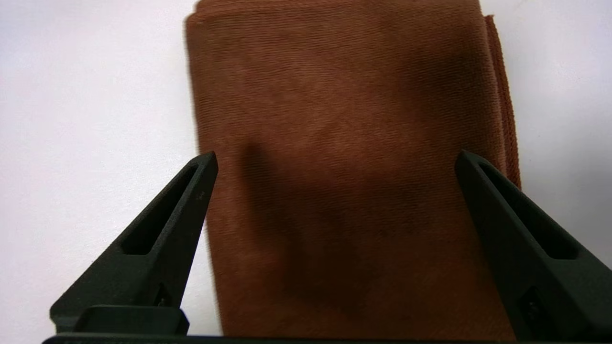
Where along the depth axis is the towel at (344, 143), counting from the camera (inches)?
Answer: 6.2 inches
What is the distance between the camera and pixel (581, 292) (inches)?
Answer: 2.7 inches
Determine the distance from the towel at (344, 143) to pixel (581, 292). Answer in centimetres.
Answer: 10.7 centimetres
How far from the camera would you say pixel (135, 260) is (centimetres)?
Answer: 7.5 centimetres
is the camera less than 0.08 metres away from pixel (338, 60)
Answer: no
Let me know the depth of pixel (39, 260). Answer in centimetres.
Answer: 16.3 centimetres
